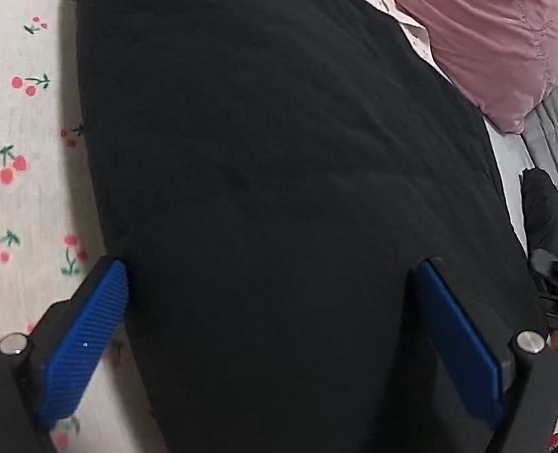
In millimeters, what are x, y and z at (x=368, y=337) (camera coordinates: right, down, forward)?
(27, 34, 114)

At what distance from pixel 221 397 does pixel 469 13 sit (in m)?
0.657

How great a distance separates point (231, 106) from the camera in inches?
5.09

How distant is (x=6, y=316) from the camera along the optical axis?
0.126m

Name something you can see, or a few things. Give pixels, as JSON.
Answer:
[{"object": "large black garment", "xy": [272, 113]}]

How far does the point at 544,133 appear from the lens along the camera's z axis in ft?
2.860

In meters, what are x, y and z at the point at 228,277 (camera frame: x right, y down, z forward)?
(-0.015, 0.015, 0.116)

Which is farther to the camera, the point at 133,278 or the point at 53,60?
the point at 53,60

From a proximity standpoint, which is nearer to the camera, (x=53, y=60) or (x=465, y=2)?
(x=53, y=60)

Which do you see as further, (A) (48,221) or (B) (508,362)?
(A) (48,221)

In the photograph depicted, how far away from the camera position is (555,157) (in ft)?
2.812

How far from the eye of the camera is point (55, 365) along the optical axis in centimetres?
6.8

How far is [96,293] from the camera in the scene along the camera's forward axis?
0.097 metres

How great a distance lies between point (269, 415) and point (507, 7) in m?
0.674

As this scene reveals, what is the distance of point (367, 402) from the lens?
10.8 cm

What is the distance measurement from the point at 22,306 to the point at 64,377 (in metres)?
0.083

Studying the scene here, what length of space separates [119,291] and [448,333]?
98 mm

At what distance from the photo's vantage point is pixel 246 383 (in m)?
0.109
